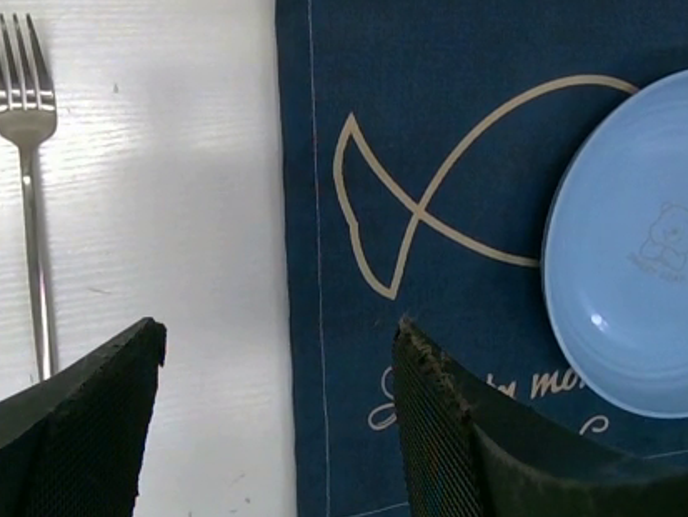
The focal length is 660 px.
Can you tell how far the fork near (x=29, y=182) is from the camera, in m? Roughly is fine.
From the lens, the fork near (x=29, y=182) is about 0.29 m away.
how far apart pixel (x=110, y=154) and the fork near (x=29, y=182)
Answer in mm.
The distance separating pixel (x=110, y=154) and the fork near (x=29, y=182) is roughly 40 mm.
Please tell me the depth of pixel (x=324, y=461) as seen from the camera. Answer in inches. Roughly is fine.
Pixel (x=324, y=461) sits 14 in from the camera.
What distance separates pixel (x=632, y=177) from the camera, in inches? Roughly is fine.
The distance from the camera to pixel (x=632, y=177) is 15 in.
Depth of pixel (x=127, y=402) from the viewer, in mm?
In this image, the depth of pixel (x=127, y=402) is roughly 120 mm.
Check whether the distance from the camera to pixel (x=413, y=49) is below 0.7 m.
yes
